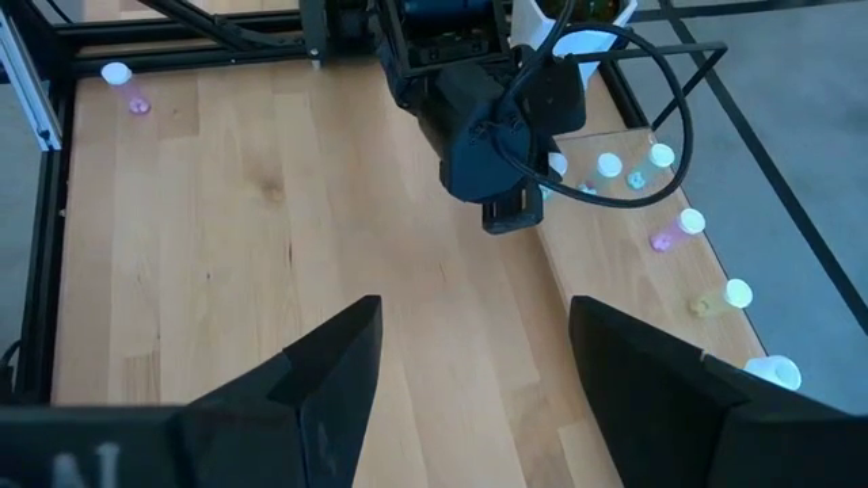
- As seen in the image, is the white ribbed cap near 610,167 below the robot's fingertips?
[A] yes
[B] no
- [B]
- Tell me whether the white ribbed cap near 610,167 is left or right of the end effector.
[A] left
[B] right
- [B]
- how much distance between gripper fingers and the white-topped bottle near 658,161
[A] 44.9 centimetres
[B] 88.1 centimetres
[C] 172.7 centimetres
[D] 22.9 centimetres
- [A]
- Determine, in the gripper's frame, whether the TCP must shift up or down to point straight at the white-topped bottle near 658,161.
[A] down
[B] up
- [A]
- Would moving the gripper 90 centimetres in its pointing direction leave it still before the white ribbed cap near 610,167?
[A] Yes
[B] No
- [B]
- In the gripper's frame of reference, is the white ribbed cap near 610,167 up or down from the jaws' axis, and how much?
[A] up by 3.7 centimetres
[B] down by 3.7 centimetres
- [B]
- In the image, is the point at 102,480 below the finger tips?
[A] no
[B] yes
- [B]
